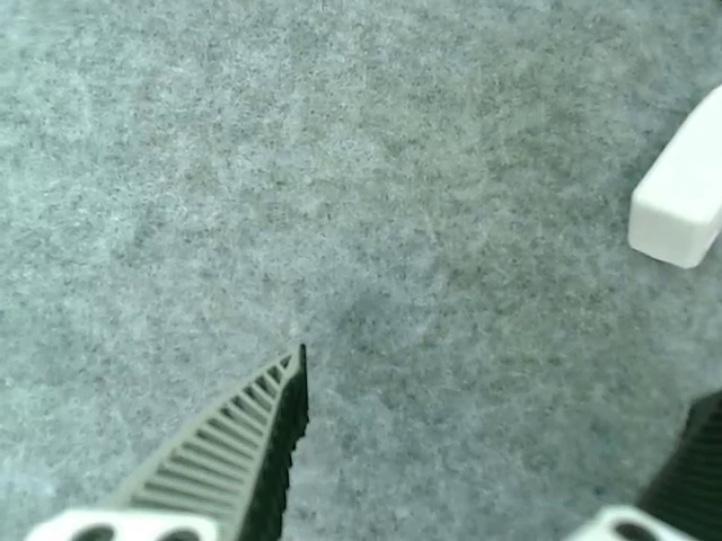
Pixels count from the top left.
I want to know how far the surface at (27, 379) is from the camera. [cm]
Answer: Its depth is about 15.5 cm.
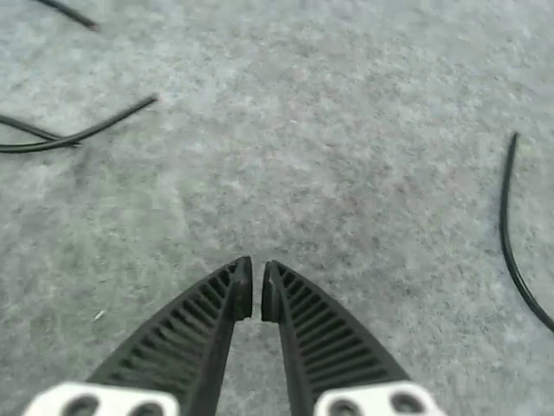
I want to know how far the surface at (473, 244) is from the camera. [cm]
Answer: Its depth is about 21.1 cm.
